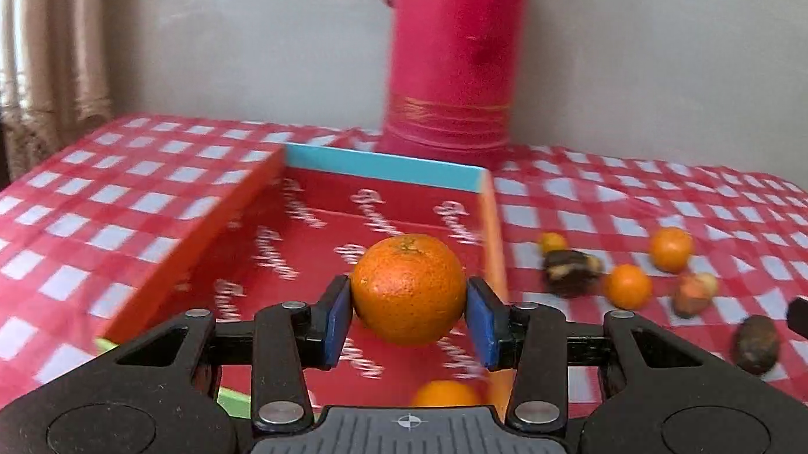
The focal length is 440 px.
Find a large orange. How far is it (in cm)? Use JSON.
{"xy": [408, 288], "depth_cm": 13.0}
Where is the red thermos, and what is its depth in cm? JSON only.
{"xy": [458, 10], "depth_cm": 38.6}
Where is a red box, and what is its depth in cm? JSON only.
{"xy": [235, 211], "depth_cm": 27.2}
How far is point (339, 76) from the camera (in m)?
0.58
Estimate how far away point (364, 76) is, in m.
0.57
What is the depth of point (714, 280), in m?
0.27
